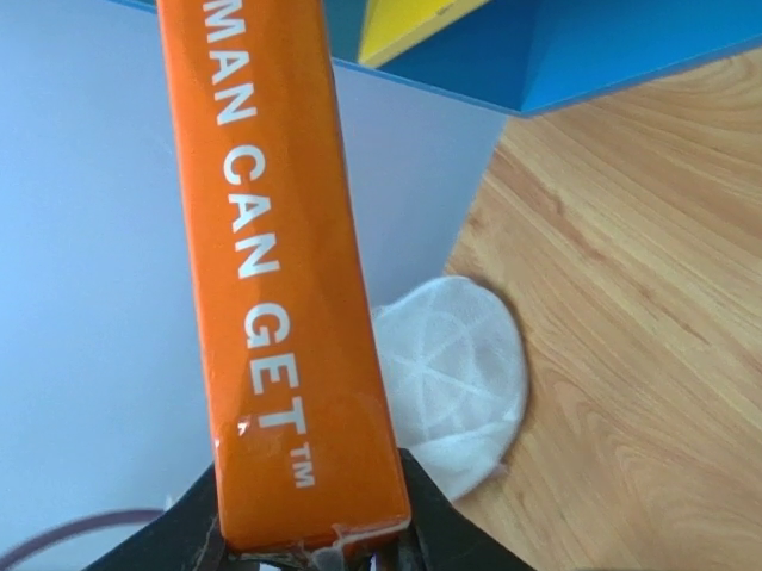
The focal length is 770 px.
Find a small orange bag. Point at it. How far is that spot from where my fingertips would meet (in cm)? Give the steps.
Where the fingertips would meet: pixel (311, 453), depth ≈ 14.9 cm
Small orange bag: pixel (305, 452), depth ≈ 10.3 cm
Ahead = object depth - fingertip depth = 10.3 - 14.9 = -4.6 cm
Right of the fingertips ≈ -0.1 cm
Down from the fingertips ≈ -0.5 cm
Distance = √(ahead² + right² + down²) = √((-4.6)² + (-0.1)² + (-0.5)²) = 4.6 cm
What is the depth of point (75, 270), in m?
0.654
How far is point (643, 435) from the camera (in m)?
0.429
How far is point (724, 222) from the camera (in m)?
0.395
